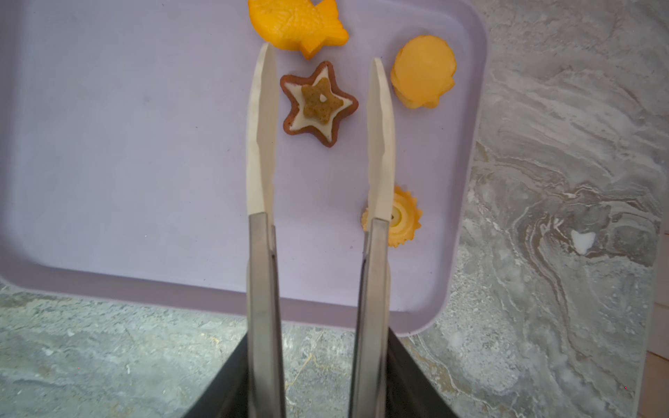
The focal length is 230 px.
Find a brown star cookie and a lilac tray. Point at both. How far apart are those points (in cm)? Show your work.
Brown star cookie: pixel (321, 105), depth: about 15.1 cm
Lilac tray: pixel (126, 77), depth: about 15.4 cm
Difference in the image plane: about 13.0 cm
Depth difference = 15.4 - 15.1 = 0.3 cm
Straight-line distance = sqrt(difference in the image plane^2 + depth difference^2) = sqrt(13.0^2 + 0.3^2) = 13.0 cm
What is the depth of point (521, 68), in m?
0.175
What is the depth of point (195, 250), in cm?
16.4
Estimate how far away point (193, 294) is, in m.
0.160
